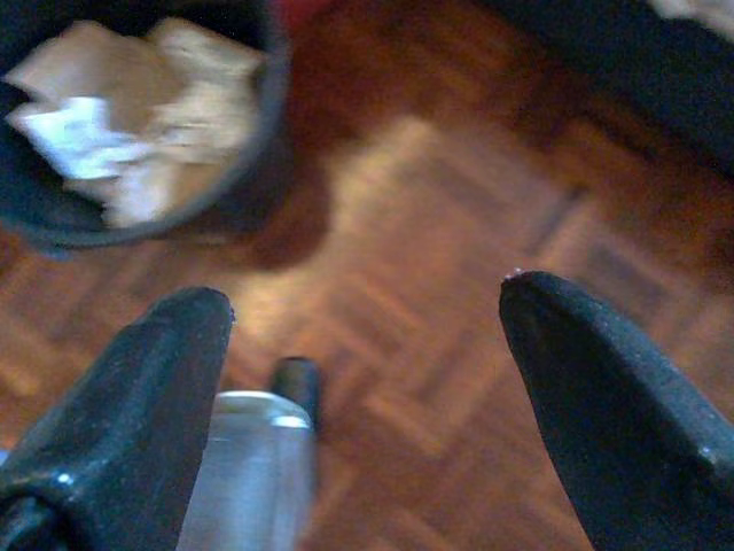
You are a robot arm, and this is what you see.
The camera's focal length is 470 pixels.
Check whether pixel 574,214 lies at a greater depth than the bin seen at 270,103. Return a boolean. true
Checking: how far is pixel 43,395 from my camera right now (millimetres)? That's 632 millimetres.
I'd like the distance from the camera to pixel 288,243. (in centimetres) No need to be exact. Roughly 64 centimetres from the viewpoint.
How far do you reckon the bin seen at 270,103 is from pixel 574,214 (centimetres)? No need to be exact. Around 47 centimetres.
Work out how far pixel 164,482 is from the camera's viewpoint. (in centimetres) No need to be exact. Depth: 7 centimetres.
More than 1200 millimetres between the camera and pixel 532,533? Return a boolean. false
